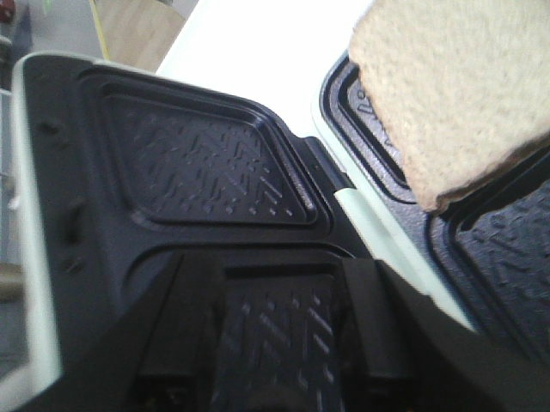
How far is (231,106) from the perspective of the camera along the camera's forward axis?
0.273 m

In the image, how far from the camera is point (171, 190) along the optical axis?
7.72 inches

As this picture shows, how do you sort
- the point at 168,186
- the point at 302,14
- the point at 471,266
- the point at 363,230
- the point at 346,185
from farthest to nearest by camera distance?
the point at 302,14
the point at 346,185
the point at 363,230
the point at 471,266
the point at 168,186

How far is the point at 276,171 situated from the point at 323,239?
0.184 ft

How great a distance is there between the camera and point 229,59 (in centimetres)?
50.0

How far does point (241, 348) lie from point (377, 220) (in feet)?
0.418

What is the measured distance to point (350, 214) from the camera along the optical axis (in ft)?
0.829

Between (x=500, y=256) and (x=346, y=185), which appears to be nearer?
(x=500, y=256)

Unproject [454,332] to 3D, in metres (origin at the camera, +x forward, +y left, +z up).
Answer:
(0.079, -0.033, -0.027)

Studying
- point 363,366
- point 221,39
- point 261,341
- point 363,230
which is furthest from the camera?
point 221,39

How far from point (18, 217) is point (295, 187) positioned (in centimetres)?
14.6

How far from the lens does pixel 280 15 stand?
1.468 ft

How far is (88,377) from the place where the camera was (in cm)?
6.9

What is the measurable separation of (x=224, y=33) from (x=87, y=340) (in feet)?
1.495

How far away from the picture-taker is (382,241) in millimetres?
244

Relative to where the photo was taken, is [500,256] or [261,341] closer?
[261,341]

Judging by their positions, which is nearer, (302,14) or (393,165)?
(393,165)

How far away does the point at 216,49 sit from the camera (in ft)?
1.716

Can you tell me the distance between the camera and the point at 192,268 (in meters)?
0.106

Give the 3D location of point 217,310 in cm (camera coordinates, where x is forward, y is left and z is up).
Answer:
(10.1, 1.4, -2.9)

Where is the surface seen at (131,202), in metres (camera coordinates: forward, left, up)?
(0.176, 0.060, -0.006)

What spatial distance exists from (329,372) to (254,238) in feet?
0.219

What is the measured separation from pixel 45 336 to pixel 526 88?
0.702ft
